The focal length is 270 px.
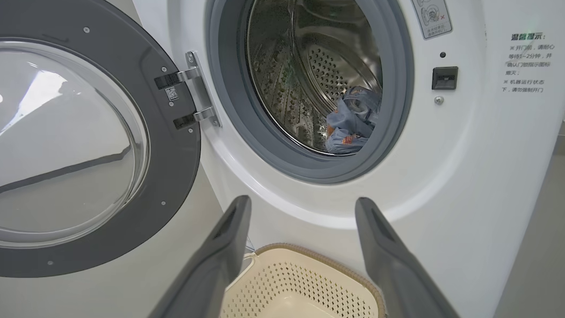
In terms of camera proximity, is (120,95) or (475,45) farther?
(120,95)

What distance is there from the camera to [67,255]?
45.4 cm

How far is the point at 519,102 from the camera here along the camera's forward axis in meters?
0.20

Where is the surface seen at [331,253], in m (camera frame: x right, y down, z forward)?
(0.087, 0.169, 0.463)

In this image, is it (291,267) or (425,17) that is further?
(291,267)

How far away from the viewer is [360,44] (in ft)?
1.92

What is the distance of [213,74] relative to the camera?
1.491 feet

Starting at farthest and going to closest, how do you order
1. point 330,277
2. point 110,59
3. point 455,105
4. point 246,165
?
point 246,165 > point 330,277 > point 110,59 > point 455,105

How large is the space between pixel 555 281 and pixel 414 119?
502 mm

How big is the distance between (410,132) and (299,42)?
1.527 feet

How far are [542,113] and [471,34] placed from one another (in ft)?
0.29

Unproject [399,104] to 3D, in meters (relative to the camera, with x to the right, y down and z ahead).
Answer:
(0.130, -0.060, 0.284)

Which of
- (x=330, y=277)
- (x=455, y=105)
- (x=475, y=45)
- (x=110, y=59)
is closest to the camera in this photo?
(x=475, y=45)

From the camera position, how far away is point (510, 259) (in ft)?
0.88

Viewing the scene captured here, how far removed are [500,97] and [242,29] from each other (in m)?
0.37

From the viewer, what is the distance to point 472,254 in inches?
11.61

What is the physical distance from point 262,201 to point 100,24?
390 mm

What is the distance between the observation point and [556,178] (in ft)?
2.24

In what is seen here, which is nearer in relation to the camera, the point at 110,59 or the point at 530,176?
the point at 530,176

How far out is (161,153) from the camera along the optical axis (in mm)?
479

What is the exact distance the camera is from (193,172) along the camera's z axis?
0.53 meters

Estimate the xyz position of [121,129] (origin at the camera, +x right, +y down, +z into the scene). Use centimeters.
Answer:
(-25.9, -4.7, 43.1)

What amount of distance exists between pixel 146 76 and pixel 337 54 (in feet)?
1.38
